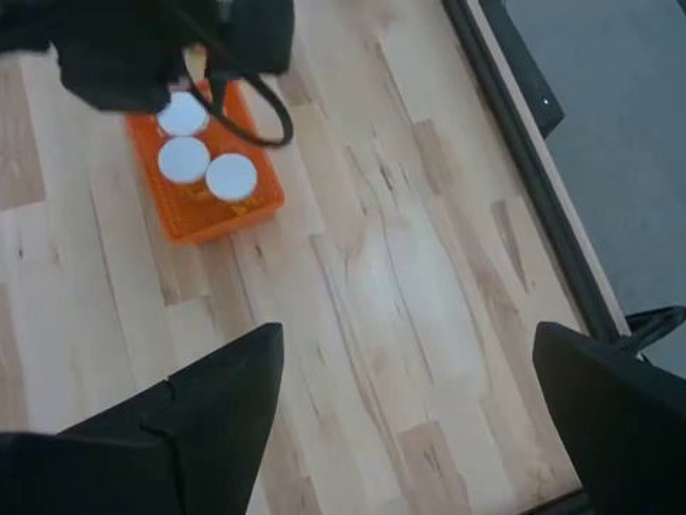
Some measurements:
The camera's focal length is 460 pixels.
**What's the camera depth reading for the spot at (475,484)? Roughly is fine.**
43 centimeters, roughly.

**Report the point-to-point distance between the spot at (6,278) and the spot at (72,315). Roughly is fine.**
Around 8 centimeters.

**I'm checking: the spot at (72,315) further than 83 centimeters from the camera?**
No

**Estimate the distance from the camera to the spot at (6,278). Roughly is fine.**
About 46 centimeters from the camera.

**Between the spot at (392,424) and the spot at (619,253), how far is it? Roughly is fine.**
That's roughly 122 centimeters.

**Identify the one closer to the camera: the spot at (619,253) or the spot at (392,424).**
Should be the spot at (392,424).

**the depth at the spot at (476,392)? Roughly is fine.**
Roughly 45 centimeters.

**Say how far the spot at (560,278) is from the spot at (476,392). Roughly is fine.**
About 15 centimeters.

